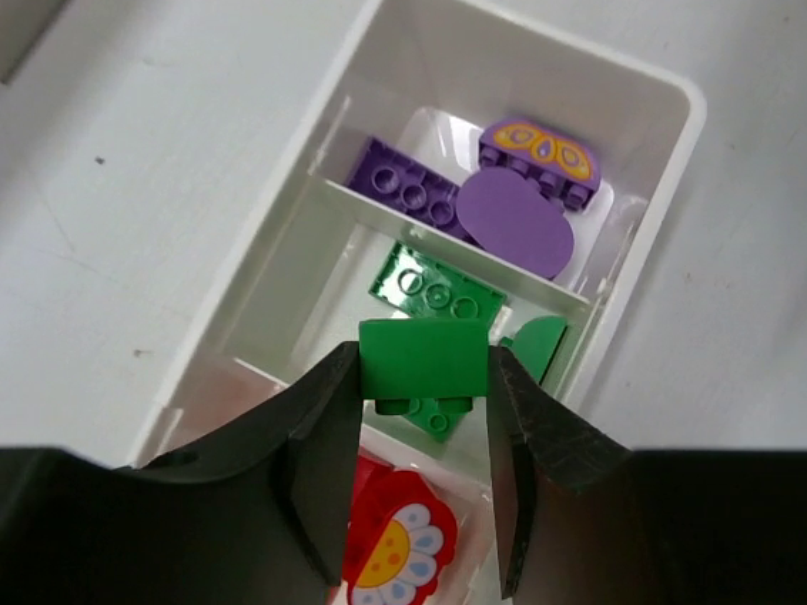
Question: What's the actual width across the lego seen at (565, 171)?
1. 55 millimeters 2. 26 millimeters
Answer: 2.

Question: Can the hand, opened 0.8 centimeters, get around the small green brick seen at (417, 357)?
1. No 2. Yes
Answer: 1.

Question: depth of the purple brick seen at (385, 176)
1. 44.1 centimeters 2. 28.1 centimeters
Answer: 2.

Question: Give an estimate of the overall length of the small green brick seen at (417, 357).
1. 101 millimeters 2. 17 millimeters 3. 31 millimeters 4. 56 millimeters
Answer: 3.

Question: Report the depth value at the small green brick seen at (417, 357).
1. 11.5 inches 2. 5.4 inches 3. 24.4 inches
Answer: 2.

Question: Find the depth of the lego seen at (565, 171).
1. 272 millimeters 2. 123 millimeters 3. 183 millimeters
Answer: 1.

